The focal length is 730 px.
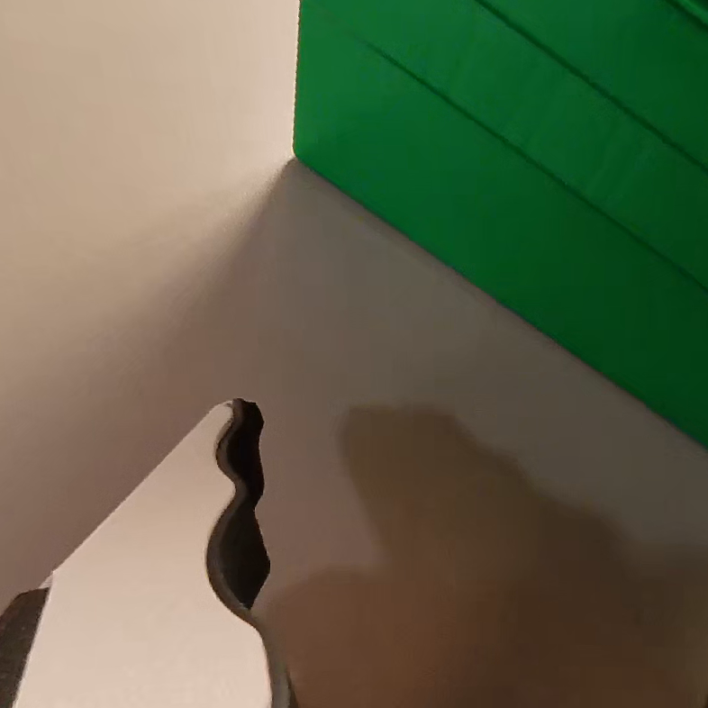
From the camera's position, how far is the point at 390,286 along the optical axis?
218 millimetres

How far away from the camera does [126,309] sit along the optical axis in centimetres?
19.4

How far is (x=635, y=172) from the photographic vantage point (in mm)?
164

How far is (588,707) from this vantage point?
5.95 inches

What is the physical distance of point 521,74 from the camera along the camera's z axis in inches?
6.66
